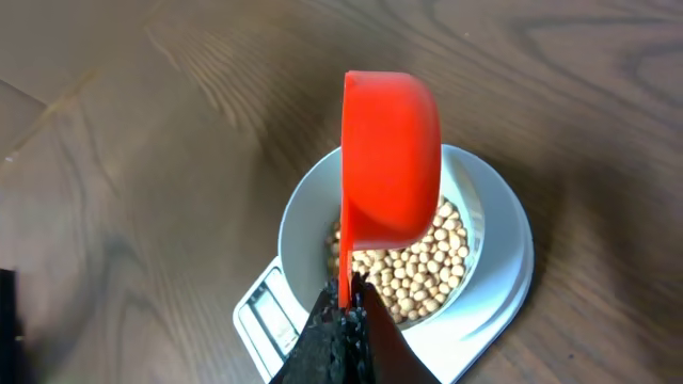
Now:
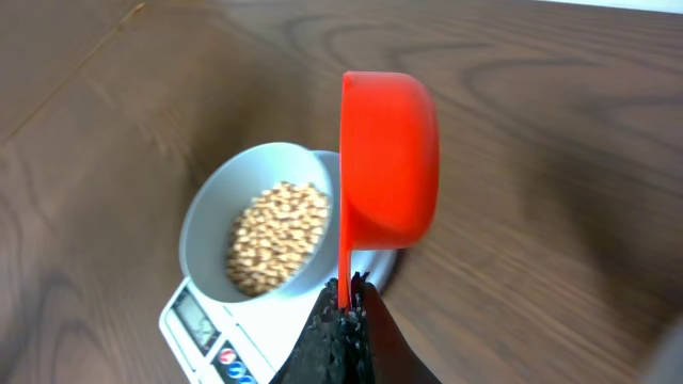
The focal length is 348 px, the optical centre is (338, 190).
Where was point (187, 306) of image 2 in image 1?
[264, 305]
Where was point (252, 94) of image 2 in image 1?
[334, 64]
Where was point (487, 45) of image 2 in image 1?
[659, 19]
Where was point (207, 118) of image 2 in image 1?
[282, 89]
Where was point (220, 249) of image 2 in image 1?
[315, 251]
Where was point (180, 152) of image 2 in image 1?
[251, 124]
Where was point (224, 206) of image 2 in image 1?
[322, 201]
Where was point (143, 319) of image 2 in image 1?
[213, 309]
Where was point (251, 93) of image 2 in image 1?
[333, 63]
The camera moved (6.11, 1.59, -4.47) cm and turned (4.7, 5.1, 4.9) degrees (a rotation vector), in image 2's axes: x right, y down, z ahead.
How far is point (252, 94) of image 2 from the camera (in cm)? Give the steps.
Match in image 1: (334, 64)
Lens distortion: small
With the camera's turn undone = (334, 64) rotated by (-4.7, -5.1, -4.9) degrees = (294, 97)
Shift in x = 294 - 252 = 42 px
Pixels from centre = 294 - 338 = -44 px
Depth = (focal length × move right - pixels from centre × move ahead) / shift = (348 × 6.11 - (-44) × (-4.47)) / 42 = (2126.28 - 196.68) / 42 = 1929.6 / 42 = 45.9 cm
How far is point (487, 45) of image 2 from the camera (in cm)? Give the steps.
Match in image 1: (659, 19)
Lens distortion: small
With the camera's turn undone = (659, 19) rotated by (-4.7, -5.1, -4.9) degrees = (583, 41)
Shift in x = 583 - 487 = 96 px
Pixels from centre = 583 - 338 = 245 px
Depth = (focal length × move right - pixels from centre × move ahead) / shift = (348 × 6.11 - 245 × (-4.47)) / 96 = (2126.28 - (-1095.15)) / 96 = 3221.43 / 96 = 33.6 cm
